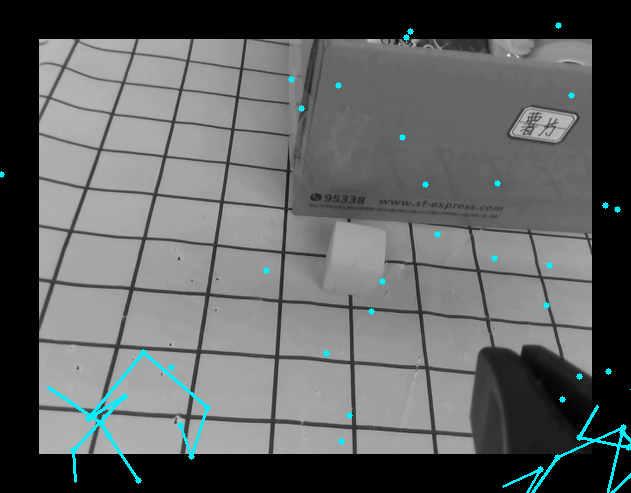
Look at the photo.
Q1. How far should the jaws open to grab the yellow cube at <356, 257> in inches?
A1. My estimate is 1.5 inches.

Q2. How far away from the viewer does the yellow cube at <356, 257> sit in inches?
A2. 13.4 inches.

